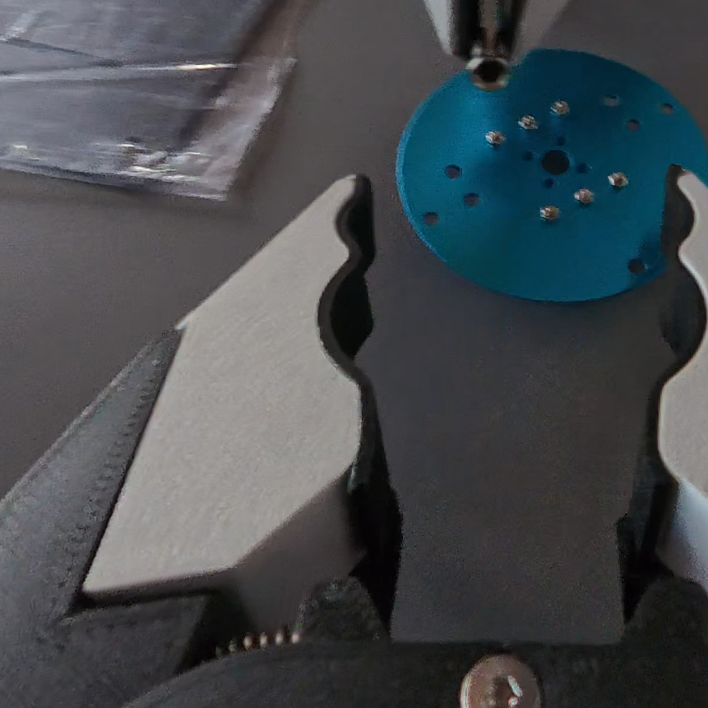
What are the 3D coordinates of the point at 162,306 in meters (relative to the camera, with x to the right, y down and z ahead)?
(-0.044, -0.014, 0.182)

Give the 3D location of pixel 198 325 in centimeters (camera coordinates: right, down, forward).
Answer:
(-2.0, -0.5, 10.1)

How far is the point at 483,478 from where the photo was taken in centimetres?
14.9

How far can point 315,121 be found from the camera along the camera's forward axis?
0.20m

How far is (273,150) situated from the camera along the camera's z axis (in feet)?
0.64

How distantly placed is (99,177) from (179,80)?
3.9cm

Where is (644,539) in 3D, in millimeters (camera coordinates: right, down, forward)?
(34, 22, 76)

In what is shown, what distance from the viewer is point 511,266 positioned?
0.469 ft

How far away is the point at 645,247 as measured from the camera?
0.14m

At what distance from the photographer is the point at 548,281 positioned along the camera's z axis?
14.8 centimetres

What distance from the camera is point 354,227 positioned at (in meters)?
0.12

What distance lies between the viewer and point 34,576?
7.7 cm

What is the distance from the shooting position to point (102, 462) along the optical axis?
0.09 metres
